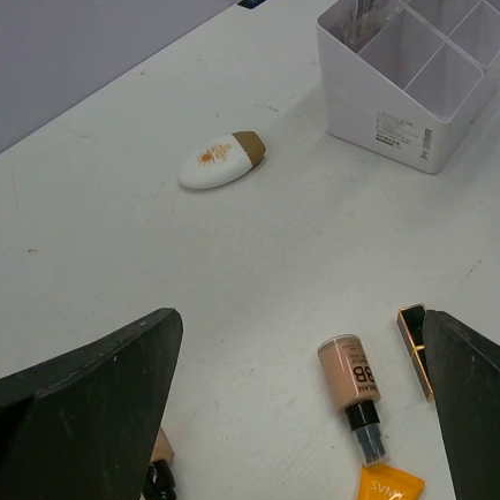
The longest measurement of the brown bottle at (354,391) is around 10 cm.
The true width of the brown bottle at (354,391) is 3 cm.
Looking through the camera, the brown bottle at (354,391) is about 33 cm away.
Measured in 3D, the distance from the brown bottle at (354,391) to the orange tube at (389,492) is 7 cm.
